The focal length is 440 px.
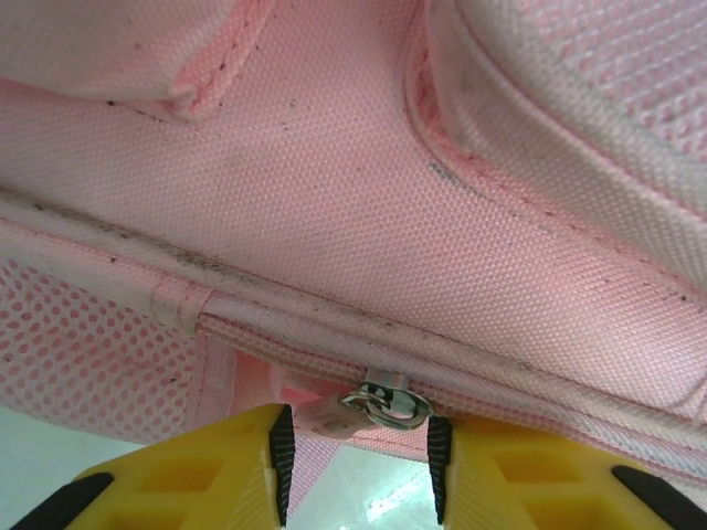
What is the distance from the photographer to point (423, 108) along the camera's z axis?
62 mm

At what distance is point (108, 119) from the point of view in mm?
65

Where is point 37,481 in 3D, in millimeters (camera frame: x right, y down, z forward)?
(-112, 77, 152)

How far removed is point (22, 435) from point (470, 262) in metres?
0.170

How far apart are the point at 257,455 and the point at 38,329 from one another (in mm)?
69

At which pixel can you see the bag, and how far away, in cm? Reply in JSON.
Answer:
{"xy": [365, 199], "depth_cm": 6.6}

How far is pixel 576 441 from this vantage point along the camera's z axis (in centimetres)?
7.3

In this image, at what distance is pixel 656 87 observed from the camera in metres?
0.046

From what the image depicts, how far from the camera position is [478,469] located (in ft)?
0.208

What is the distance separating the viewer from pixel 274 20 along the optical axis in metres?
0.061

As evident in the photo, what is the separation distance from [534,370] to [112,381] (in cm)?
9.4

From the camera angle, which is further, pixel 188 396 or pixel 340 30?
pixel 188 396

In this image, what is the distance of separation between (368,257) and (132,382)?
7.3 centimetres

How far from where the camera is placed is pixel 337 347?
71mm

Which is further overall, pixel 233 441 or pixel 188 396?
pixel 188 396

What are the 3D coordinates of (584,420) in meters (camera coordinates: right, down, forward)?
(0.039, 0.026, 0.072)

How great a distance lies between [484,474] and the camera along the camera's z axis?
62 mm

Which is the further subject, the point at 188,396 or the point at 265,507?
the point at 188,396
